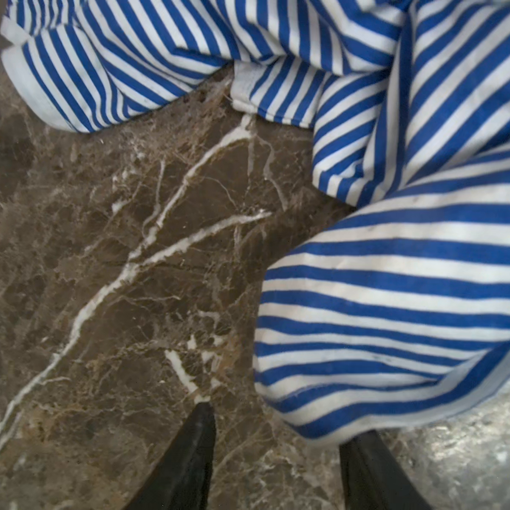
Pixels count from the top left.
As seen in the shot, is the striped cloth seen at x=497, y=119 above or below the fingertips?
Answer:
Above
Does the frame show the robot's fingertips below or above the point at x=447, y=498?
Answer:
Above
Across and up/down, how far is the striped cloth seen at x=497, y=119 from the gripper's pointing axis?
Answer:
Right by 5.8 centimeters / up by 8.4 centimeters
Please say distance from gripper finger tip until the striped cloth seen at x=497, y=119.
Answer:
Approx. 10.4 centimeters
